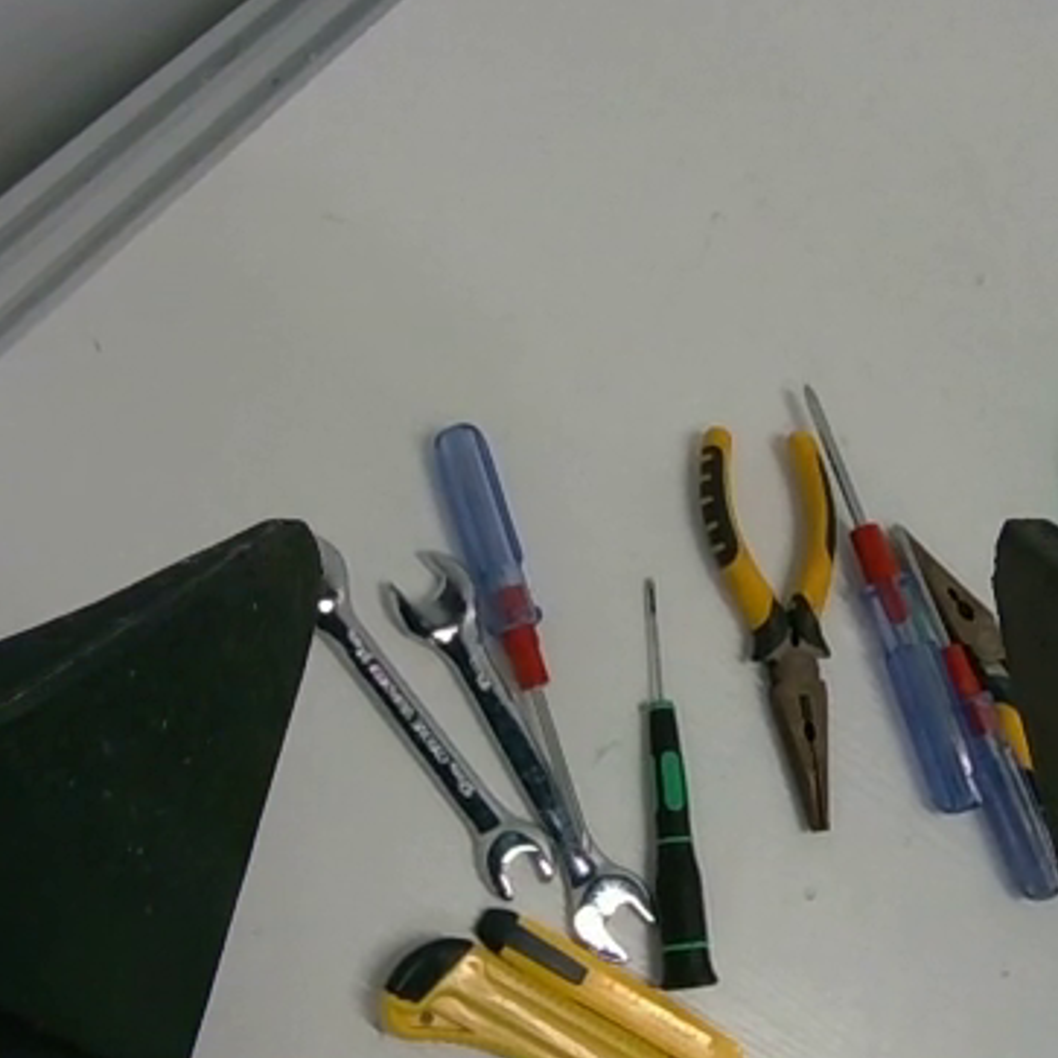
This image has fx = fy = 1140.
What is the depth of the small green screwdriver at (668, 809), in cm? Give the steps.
Physical size ≈ 14.4 cm
Edge pixels: (644, 584), (689, 990)
Size in the image = √((689 − 644)² + (990 − 584)²) = 408 px
Distance from the camera = focal length × physical size / size in the image = 1140 × 14.4 / 408 = 40.2 cm
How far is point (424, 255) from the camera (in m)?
0.475
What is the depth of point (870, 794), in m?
0.443
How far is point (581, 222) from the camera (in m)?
0.509
